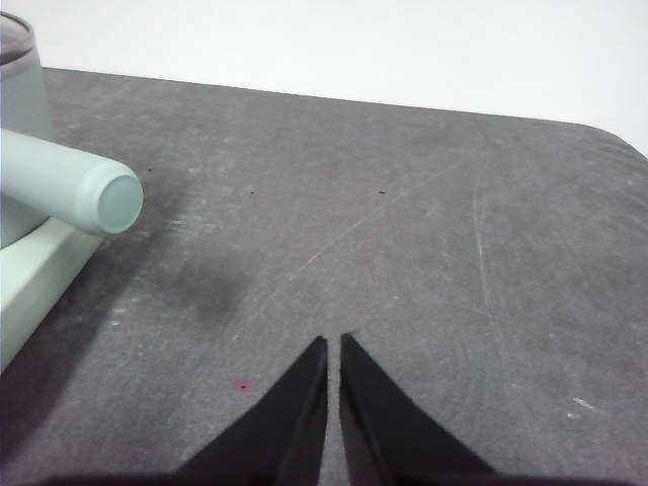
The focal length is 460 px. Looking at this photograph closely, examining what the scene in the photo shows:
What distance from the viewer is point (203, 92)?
64.0 centimetres

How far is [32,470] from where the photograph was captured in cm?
19.7

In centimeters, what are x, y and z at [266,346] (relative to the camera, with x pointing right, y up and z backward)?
(-3.9, -6.2, -27.0)

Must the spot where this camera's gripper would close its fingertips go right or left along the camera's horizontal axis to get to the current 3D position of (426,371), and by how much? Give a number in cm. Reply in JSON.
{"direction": "right", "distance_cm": 5.4}

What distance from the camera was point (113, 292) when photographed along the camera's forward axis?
29.4 cm

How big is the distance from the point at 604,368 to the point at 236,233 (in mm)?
273

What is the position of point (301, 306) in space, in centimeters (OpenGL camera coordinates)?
(-2.1, -4.3, -30.2)

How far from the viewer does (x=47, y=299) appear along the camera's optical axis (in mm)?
237

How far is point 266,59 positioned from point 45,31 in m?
0.313

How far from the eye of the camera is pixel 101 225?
0.180 metres

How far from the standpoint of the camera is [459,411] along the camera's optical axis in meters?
0.247

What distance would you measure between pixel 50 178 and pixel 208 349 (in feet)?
0.417

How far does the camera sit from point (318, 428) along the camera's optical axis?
0.101 m

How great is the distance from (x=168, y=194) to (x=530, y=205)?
0.348 metres

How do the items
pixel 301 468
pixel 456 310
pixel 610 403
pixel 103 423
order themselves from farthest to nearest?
pixel 456 310 > pixel 610 403 > pixel 103 423 > pixel 301 468

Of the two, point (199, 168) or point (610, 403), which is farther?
point (199, 168)

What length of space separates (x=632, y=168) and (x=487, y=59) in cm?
24.1

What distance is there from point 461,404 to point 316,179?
27.1 cm

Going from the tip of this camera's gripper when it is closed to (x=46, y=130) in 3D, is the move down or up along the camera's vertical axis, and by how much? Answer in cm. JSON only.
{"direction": "up", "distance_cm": 9.0}

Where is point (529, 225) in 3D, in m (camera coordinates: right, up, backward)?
(0.183, 0.015, -0.427)

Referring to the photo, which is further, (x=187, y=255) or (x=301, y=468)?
(x=187, y=255)

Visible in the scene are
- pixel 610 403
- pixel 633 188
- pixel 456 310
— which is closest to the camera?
pixel 610 403

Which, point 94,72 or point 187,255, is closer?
point 187,255

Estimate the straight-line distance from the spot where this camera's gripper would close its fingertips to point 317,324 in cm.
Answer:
16.8

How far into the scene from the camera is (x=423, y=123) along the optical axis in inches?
25.18

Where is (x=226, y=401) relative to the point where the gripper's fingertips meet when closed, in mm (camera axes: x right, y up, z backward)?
(-56, -53, -113)

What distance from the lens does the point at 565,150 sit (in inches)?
23.87
